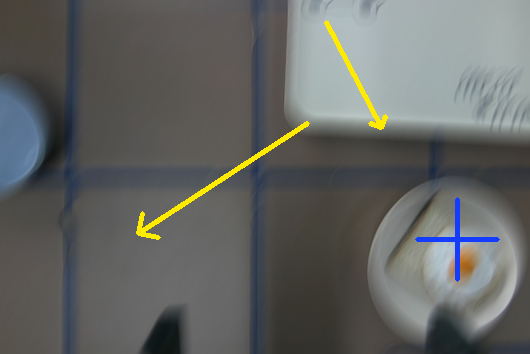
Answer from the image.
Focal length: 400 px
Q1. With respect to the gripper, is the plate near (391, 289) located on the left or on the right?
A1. right

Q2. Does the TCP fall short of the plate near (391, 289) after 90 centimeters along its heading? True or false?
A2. false

